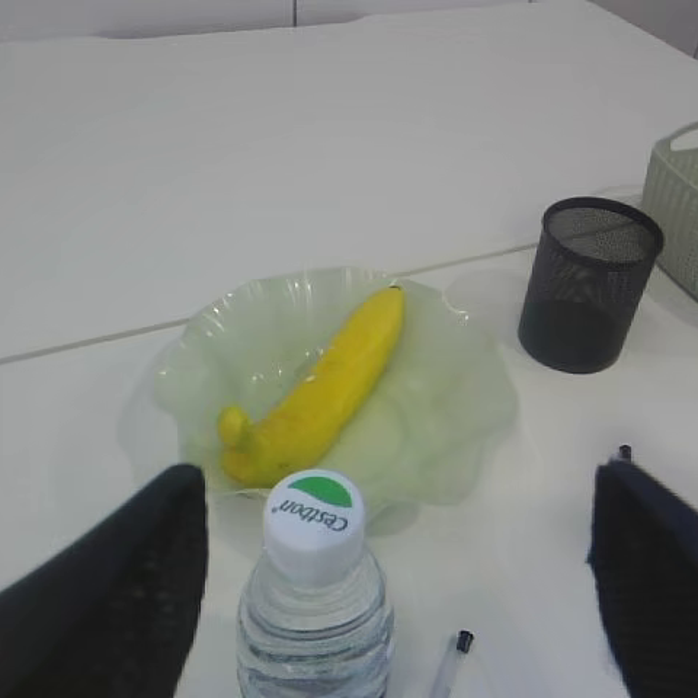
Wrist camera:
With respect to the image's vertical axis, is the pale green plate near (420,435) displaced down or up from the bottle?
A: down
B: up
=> B: up
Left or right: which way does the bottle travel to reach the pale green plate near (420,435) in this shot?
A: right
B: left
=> A: right
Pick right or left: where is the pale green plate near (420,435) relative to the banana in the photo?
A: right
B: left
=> A: right
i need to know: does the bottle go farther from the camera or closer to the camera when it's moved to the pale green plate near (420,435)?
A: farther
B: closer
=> A: farther
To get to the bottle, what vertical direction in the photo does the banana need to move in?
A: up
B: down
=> B: down
